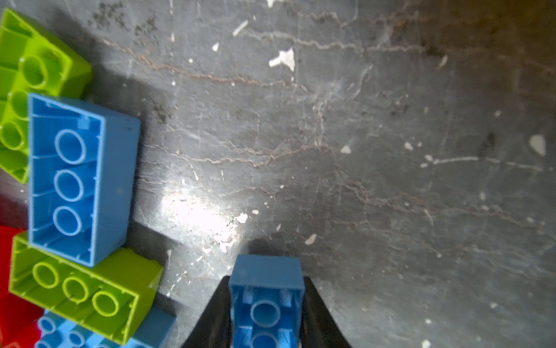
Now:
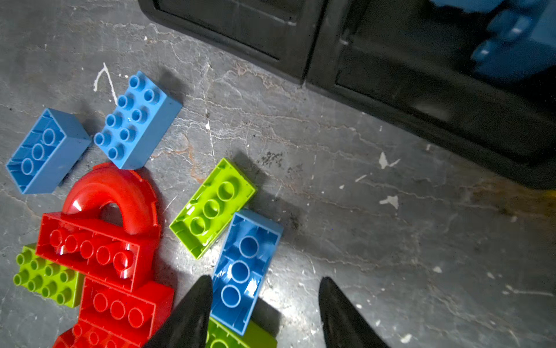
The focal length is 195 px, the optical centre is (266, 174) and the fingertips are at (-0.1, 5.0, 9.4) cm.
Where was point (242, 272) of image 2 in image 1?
[72, 187]
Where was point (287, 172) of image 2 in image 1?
[135, 34]
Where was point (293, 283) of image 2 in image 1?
[174, 198]
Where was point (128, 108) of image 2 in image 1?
out of view
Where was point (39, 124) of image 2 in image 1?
out of view
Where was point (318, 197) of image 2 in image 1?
[186, 70]
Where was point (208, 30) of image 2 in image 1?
out of view
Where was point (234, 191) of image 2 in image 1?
[46, 71]
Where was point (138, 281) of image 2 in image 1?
out of view
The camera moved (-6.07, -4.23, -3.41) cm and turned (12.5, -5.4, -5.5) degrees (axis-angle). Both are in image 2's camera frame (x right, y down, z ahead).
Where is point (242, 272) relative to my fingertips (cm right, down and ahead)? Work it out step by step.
Same point in image 1: (72, 187)
Lens distortion: small
Corrected for the turn = (72, 187) rotated by (-12.5, 5.4, 5.5) degrees = (99, 211)
Disparity in x = 99 - 242 = -143 px
Pixels from centre = 99 - 266 = -167 px
Depth = (focal length * move right - pixels from centre * move ahead) / disparity = (195 * (-6.07) - (-167) * (-3.41)) / (-143) = (-1183.65 - 569.47) / (-143) = -1753.12 / (-143) = 12.3 cm
Right of the camera ~ -1.5 cm
Down from the camera ~ 5.8 cm
From the fingertips = (right, down, depth) - fingertips = (-1.5, 5.8, 12.3) - (-0.1, 5.0, 9.4) = (-1.4, 0.8, 2.9) cm
Between the fingers? no
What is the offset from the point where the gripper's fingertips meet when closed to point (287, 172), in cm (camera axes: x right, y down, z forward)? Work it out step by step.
Same point in image 1: (135, 34)
Lens distortion: small
Corrected for the turn = (135, 34) rotated by (-12.5, 5.4, 5.5) degrees = (183, 87)
Disparity in x = 183 - 287 = -104 px
Pixels from centre = 183 - 266 = -83 px
Depth = (focal length * move right - pixels from centre * move ahead) / disparity = (195 * (-6.07) - (-83) * (-3.41)) / (-104) = (-1183.65 - 283.03) / (-104) = -1466.68 / (-104) = 14.1 cm
Right of the camera = (x - centre x) * depth / focal length = (287 - 266) * 14.1 / 195 = 1.5 cm
Down from the camera = (y - centre y) * depth / focal length = (172 - 174) * 14.1 / 195 = -0.1 cm
From the fingertips = (right, down, depth) - fingertips = (1.5, -0.1, 14.1) - (-0.1, 5.0, 9.4) = (1.6, -5.1, 4.7) cm
Between the fingers? no
